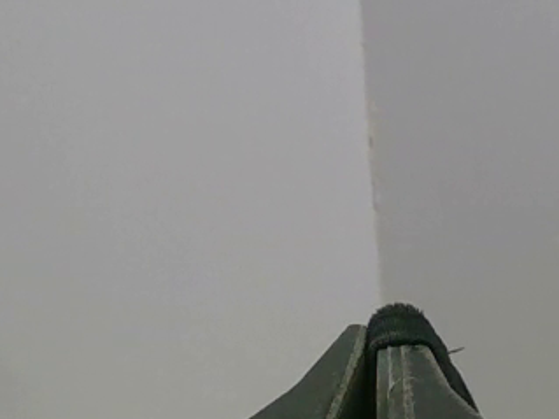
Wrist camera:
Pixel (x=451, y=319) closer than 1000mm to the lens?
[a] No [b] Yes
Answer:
[b]
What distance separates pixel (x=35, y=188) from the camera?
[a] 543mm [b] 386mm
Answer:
[b]
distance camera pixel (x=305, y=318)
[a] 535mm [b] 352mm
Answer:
[a]
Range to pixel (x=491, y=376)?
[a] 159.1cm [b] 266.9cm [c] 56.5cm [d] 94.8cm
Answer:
[c]
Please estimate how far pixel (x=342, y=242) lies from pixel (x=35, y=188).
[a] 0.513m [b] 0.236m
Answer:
[b]
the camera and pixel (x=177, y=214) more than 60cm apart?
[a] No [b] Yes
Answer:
[a]
